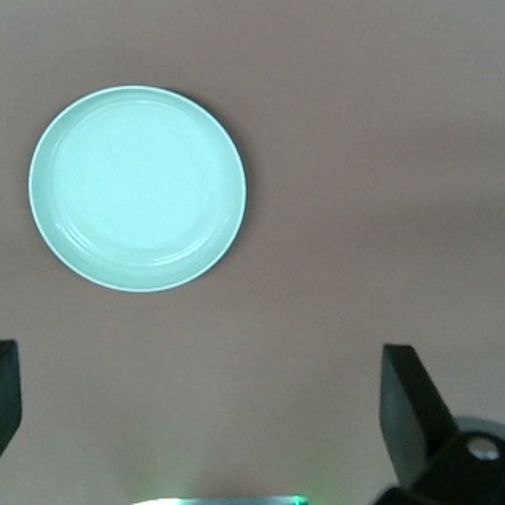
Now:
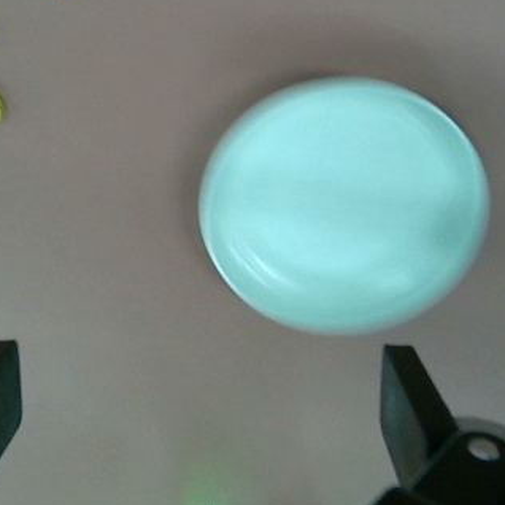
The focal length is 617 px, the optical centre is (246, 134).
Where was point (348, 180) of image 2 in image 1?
[138, 166]
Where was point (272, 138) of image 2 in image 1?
[70, 150]
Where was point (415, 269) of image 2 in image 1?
[215, 222]
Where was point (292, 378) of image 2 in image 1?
[167, 345]
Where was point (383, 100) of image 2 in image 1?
[136, 99]
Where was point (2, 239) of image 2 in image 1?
out of view
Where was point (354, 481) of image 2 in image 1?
[257, 430]
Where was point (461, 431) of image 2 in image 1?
on the gripper
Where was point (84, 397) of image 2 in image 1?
hidden
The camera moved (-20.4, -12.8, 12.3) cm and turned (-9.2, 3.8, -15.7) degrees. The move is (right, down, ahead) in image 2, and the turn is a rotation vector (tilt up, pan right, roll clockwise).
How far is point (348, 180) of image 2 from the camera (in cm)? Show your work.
In image 1: (138, 166)
Lens distortion: small
Without the rotation = (138, 166) rotated by (9.2, -3.8, 15.7) degrees = (104, 31)
Shift in x = 104 - 348 = -244 px
Pixels from centre = 104 - 246 = -142 px
Depth = (focal length * move right - pixels from centre * move ahead) / shift = (617 * (-20.4) - (-142) * 12.3) / (-244) = (-12586.8 - (-1746.6)) / (-244) = -10840.2 / (-244) = 44.4 cm
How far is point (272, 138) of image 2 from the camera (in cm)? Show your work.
In image 1: (70, 150)
Lens distortion: small
Without the rotation = (70, 150) rotated by (9.2, -3.8, 15.7) degrees = (38, -5)
Shift in x = 38 - 272 = -234 px
Pixels from centre = 38 - 246 = -208 px
Depth = (focal length * move right - pixels from centre * move ahead) / shift = (617 * (-20.4) - (-208) * 12.3) / (-234) = (-12586.8 - (-2558.4)) / (-234) = -10028.4 / (-234) = 42.9 cm
